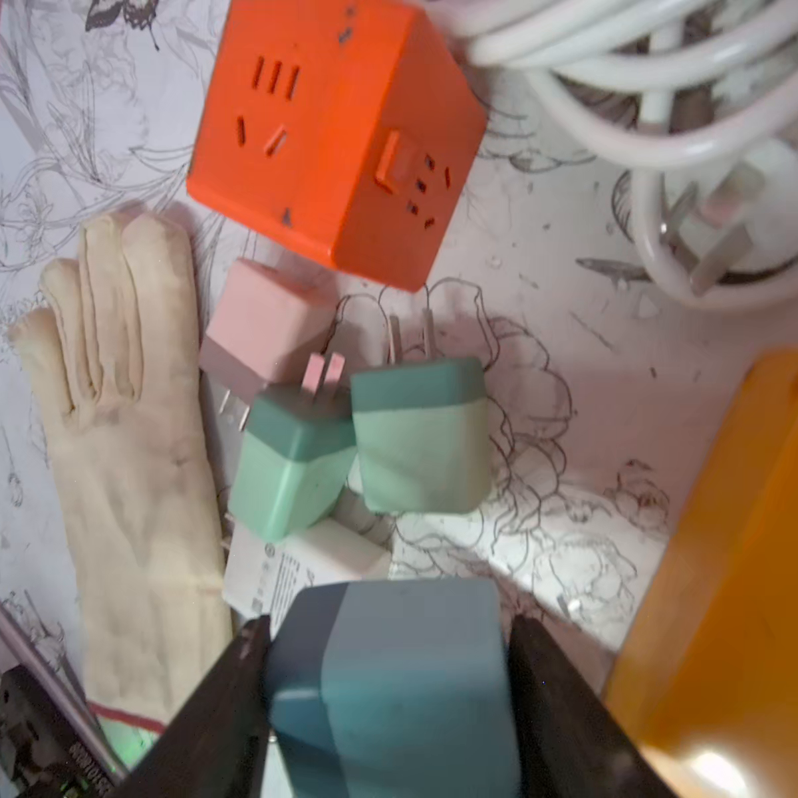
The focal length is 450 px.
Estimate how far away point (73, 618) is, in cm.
28.7
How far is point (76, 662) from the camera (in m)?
0.288
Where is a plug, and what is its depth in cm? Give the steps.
Pixel: (418, 403)
Edges: (353, 418), (487, 407)
Span in pixels = sqrt((487 - 353)^2 + (418 - 407)^2) = 134 px
Physical span ≈ 4.4 cm
Distance = focal length * physical span / span in pixels = 450 * 4.4 / 134 = 14.8 cm
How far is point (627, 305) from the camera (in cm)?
13.6
